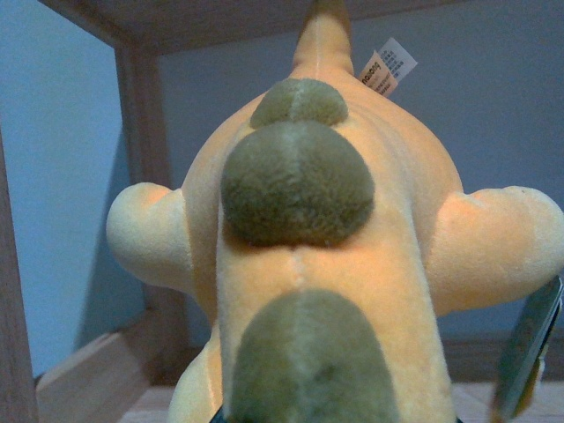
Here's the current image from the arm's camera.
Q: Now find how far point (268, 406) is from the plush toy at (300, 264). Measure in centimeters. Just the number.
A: 2.4
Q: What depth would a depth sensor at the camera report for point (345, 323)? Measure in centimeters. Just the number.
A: 5.9
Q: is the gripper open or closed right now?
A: can't tell from this view
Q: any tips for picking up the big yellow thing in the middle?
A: Grip it by its soft body with a gentle squeeze, and don't pull on anything attached to it.
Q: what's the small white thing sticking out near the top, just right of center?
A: a fabric label with printing
